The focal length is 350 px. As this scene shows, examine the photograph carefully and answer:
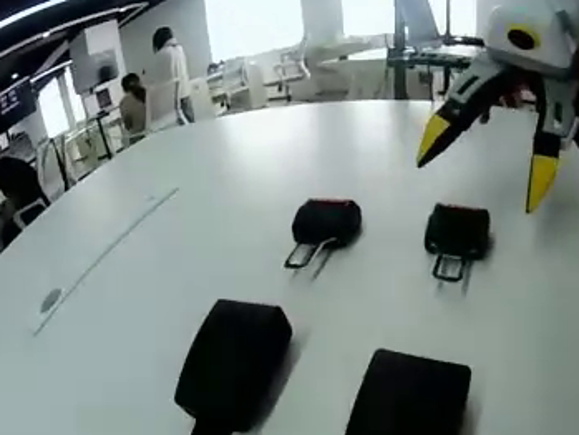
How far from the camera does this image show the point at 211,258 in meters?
0.324

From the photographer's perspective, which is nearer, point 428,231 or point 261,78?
point 428,231

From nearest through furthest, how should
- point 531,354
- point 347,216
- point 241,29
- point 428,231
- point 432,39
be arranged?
point 531,354, point 428,231, point 347,216, point 432,39, point 241,29

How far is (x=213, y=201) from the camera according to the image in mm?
436

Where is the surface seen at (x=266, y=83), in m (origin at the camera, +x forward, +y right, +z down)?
(3.736, -0.328, -1.488)

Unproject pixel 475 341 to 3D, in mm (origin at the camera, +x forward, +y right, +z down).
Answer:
(177, 109, 72)

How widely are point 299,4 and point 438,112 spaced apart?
414.0 cm

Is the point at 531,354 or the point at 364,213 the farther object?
the point at 364,213

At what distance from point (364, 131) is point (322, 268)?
34.3 cm

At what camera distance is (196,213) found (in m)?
0.421

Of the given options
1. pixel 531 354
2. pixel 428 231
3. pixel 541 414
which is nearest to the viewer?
pixel 541 414

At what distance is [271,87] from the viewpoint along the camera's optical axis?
3.737m

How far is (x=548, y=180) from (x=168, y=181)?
52.7cm

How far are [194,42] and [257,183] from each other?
481.5 cm

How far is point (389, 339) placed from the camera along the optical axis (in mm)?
197

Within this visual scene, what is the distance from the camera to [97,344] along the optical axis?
0.868 feet

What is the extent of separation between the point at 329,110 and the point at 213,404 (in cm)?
65.5

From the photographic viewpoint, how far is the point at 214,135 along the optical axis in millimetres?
751

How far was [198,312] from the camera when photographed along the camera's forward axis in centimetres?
26.3

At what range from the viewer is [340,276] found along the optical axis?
0.257 meters

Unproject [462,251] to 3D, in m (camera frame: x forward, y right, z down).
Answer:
(0.233, 0.125, 0.022)

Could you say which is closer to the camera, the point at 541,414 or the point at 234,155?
the point at 541,414

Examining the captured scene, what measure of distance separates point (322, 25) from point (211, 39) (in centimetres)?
157.0
